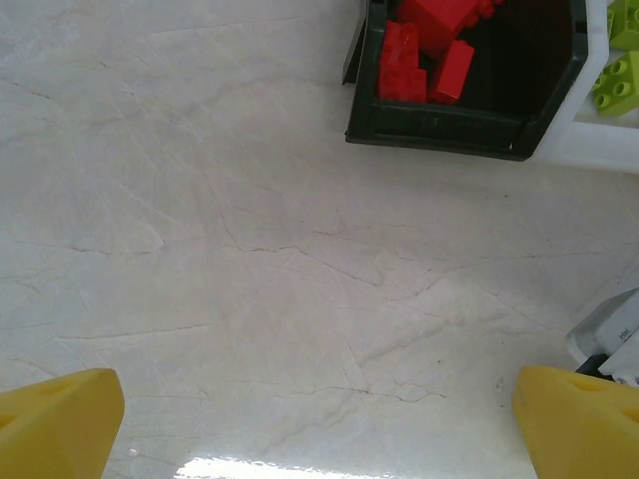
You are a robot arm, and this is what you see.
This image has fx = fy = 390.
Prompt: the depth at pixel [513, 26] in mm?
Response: 261 mm

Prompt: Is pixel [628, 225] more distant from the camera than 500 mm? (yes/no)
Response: No

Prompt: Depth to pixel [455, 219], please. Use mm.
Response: 270 mm

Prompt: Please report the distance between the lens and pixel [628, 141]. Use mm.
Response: 244 mm

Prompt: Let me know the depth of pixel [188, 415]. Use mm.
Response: 233 mm

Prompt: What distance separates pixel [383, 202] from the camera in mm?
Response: 265 mm

